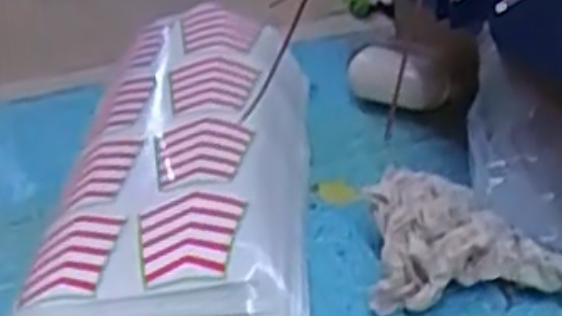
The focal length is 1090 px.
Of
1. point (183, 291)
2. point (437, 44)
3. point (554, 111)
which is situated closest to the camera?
point (183, 291)

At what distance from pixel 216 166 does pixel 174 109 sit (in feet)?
0.17

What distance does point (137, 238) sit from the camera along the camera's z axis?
42.4 cm

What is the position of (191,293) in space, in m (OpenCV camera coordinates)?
(-0.032, 0.049, 0.401)

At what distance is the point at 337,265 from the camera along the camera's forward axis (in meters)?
0.45

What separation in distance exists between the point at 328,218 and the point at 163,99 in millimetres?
92

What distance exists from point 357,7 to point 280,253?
0.26 meters

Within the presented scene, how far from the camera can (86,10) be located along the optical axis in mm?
719

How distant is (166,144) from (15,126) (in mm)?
109

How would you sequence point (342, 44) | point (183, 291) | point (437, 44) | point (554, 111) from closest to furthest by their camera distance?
point (183, 291)
point (554, 111)
point (437, 44)
point (342, 44)

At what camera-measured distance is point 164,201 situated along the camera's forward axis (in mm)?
435

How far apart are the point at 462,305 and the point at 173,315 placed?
11.2 cm

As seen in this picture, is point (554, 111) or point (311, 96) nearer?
point (554, 111)

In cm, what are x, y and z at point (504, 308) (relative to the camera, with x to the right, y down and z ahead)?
(8.7, 5.9, 42.0)

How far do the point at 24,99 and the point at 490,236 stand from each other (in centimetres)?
26.3

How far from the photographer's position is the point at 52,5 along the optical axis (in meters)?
0.68

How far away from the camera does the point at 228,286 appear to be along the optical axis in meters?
0.40

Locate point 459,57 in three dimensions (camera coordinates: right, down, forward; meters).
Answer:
(0.086, -0.049, 0.522)

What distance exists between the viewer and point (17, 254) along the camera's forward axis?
458 mm

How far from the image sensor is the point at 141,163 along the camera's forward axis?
0.46 meters

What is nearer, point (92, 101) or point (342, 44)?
point (92, 101)

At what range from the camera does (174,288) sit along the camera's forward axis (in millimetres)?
402

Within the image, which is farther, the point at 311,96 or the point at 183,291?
the point at 311,96
